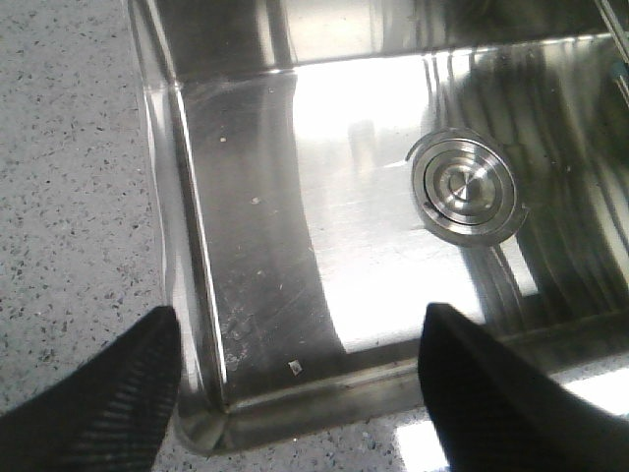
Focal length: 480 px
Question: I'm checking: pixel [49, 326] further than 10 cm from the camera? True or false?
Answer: true

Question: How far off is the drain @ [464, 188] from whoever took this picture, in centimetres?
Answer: 51.3 cm

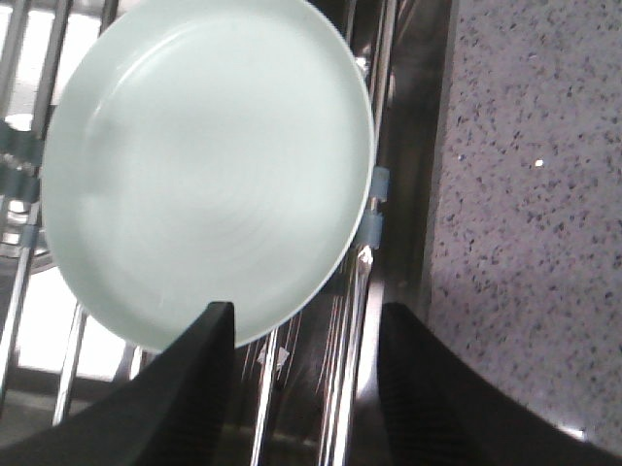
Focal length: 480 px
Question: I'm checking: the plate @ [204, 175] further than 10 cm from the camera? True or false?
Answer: true

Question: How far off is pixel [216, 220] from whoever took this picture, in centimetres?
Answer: 24.6 cm

